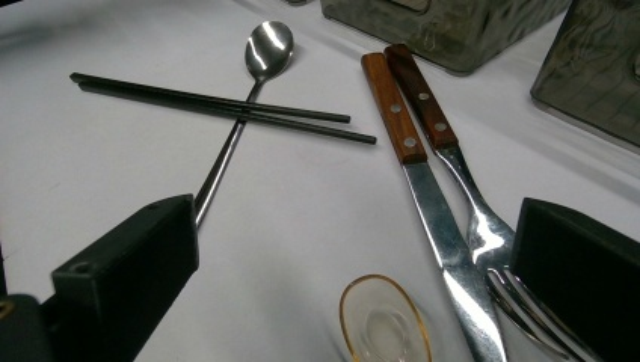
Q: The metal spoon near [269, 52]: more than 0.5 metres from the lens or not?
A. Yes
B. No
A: B
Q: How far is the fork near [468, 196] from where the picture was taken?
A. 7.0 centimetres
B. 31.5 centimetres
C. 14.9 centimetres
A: C
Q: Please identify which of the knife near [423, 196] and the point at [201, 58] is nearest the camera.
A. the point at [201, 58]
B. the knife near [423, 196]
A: B
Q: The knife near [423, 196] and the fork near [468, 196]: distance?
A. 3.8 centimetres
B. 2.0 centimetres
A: B
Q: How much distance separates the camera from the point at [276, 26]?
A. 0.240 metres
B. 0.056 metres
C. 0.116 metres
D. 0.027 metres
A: A
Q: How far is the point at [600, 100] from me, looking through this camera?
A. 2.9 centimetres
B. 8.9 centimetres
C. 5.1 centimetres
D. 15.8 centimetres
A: D
